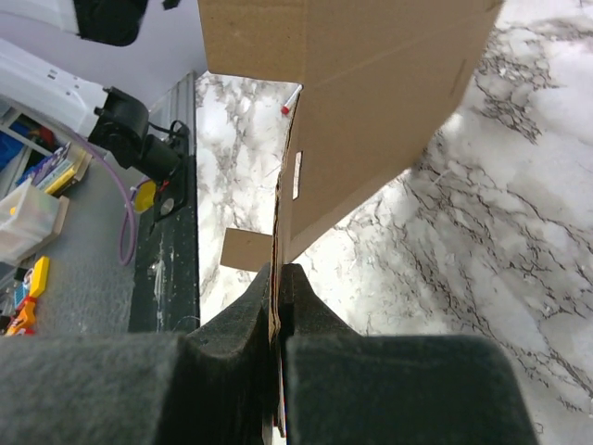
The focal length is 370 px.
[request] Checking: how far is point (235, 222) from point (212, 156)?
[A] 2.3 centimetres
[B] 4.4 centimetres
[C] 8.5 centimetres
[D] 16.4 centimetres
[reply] D
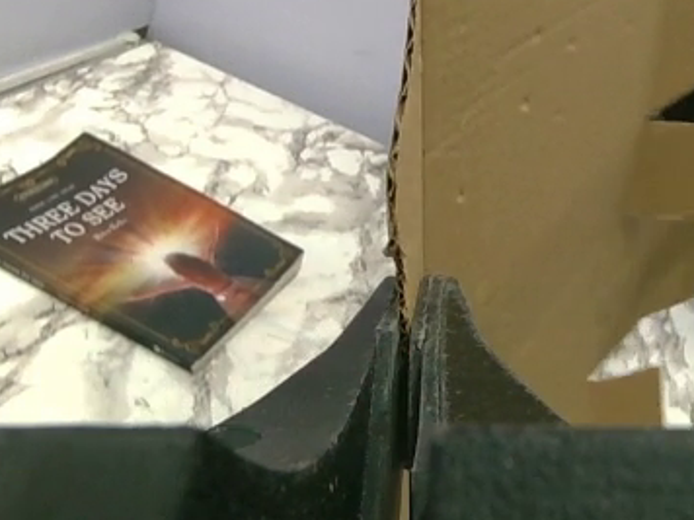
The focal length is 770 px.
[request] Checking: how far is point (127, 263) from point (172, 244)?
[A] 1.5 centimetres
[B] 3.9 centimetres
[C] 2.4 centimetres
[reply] B
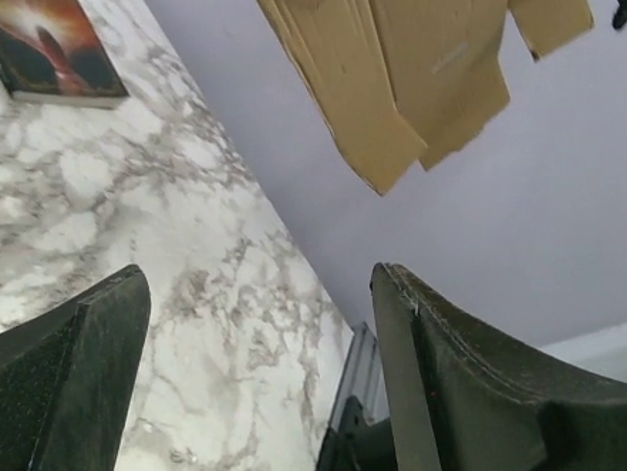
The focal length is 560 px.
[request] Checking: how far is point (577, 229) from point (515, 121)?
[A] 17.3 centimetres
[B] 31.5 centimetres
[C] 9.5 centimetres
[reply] A
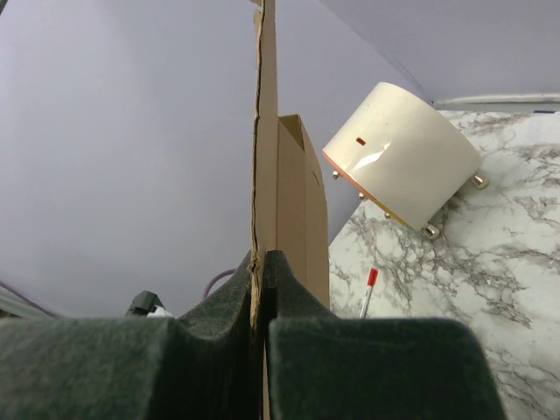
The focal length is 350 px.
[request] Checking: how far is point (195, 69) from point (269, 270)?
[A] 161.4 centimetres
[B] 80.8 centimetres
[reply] B
